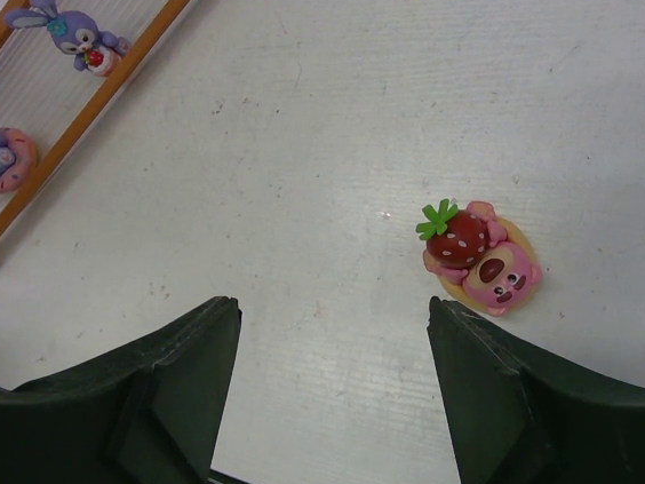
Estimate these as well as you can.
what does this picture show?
A wrist-camera view of a gripper over a worn white surface with a pink bear figurine on it and a couple of other small toys off at the upper left.
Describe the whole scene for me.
A pink bear figurine with a strawberry lies on a scuffed white surface, with two dark gripper fingers reaching in from the bottom of the frame. At the upper left, a purple bunny figurine and a partly cut-off pink ring-shaped toy sit in an area edged by an orange-brown strip.
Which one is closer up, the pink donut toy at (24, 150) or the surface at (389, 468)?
Weighing the pink donut toy at (24, 150) against the surface at (389, 468) for camera distance, the nearer is the surface at (389, 468).
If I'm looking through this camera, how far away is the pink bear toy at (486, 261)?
Seen from the camera, the pink bear toy at (486, 261) lies at a depth of 22.8cm.
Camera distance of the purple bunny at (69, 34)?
Looking through the camera, the purple bunny at (69, 34) is about 35.6cm away.
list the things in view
Pink bear figurine with a strawberry, purple bunny figurine, partly visible pink ring-shaped toy, orange-brown strips, white surface and two dark gripper fingers.
